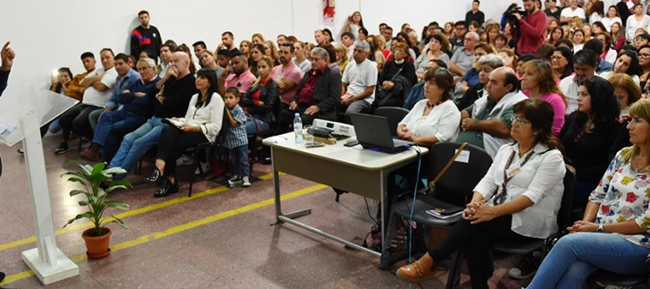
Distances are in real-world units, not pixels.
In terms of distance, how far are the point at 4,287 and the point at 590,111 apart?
368 cm

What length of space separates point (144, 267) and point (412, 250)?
5.68 feet

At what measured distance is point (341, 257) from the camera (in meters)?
4.03

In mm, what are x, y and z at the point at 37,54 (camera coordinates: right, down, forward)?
(-3947, -1236, 8381)

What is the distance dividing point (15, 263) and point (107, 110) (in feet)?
9.80

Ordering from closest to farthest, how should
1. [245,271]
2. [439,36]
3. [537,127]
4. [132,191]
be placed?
[537,127], [245,271], [132,191], [439,36]

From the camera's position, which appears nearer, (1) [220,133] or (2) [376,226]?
(2) [376,226]

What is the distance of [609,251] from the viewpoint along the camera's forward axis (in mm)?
2795

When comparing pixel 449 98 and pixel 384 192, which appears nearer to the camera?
pixel 384 192

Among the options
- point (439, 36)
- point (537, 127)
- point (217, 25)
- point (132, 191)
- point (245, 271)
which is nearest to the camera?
point (537, 127)

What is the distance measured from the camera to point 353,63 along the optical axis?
6971 mm

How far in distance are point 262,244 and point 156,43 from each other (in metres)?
5.97

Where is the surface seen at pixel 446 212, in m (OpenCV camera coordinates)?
(0.70, 0.39, 3.57)

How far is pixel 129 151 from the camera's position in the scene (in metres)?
5.73

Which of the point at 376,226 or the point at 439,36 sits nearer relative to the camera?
the point at 376,226

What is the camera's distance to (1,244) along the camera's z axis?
4393 mm

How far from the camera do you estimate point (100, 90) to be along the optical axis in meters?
7.19

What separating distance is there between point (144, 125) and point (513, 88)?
3.47m

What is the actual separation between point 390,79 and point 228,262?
364 centimetres

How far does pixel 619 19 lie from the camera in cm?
1195

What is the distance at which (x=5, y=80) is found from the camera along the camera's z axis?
3620 millimetres

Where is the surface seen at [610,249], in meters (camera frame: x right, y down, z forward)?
(1.29, 0.47, 2.80)

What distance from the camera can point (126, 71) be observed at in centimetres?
676
